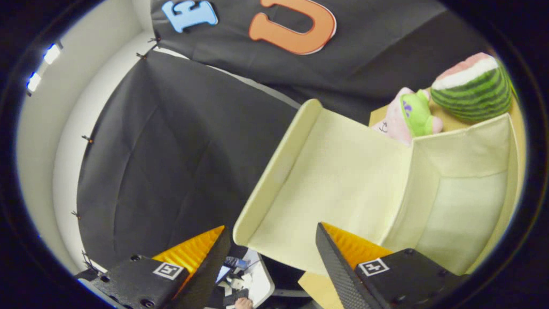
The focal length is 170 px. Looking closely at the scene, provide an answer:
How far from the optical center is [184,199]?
0.750m

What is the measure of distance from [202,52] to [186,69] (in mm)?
147

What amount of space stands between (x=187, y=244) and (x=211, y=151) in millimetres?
756

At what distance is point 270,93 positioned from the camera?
87.1 centimetres

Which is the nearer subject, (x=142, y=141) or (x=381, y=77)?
(x=381, y=77)

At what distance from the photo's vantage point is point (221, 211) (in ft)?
2.609

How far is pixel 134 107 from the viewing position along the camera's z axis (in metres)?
0.691

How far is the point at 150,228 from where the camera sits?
66.4 cm

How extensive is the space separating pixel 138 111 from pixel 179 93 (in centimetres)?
27.2

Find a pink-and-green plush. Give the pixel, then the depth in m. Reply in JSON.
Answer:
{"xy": [407, 115], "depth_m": 0.337}

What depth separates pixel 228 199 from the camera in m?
0.811

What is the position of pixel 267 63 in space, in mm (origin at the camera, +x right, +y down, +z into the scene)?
(-31, -483, 690)

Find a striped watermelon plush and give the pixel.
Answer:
[473, 89]

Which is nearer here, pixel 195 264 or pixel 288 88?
pixel 195 264

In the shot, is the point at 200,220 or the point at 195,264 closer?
the point at 195,264

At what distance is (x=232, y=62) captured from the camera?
748 mm

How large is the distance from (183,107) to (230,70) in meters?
0.339

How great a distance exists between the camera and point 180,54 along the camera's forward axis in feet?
2.506

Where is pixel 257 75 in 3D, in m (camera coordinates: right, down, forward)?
(-0.084, -0.466, 0.798)

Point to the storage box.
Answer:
[457,195]
